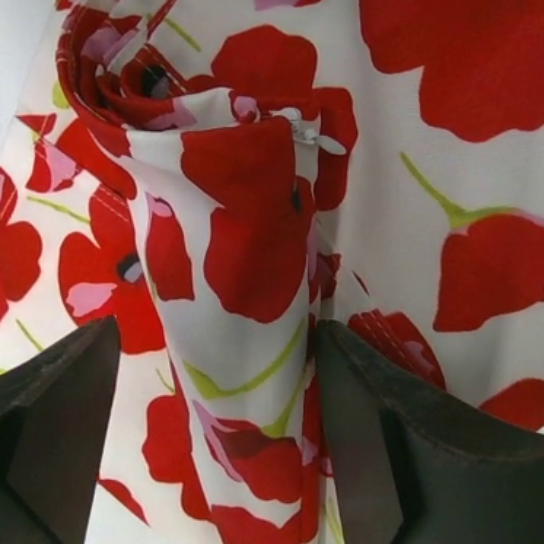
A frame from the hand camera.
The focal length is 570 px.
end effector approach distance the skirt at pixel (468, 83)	3.5 cm.
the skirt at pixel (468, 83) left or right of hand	Right.
